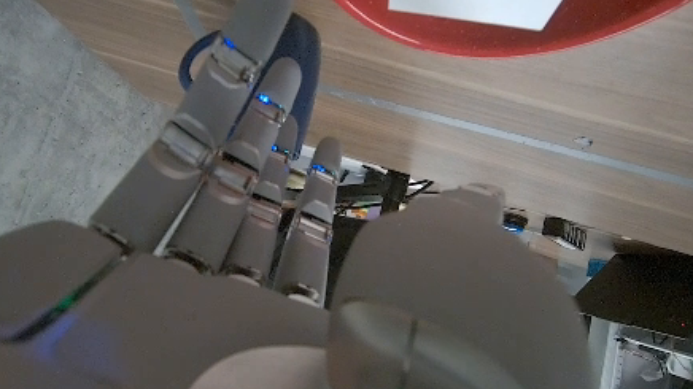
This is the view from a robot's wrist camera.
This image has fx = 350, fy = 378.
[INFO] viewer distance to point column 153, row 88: 59.0 centimetres
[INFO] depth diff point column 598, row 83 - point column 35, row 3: -10.3 centimetres
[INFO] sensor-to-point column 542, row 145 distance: 42.5 centimetres
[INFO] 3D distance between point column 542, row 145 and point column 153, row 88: 59.8 centimetres
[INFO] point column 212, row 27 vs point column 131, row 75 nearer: Point column 212, row 27
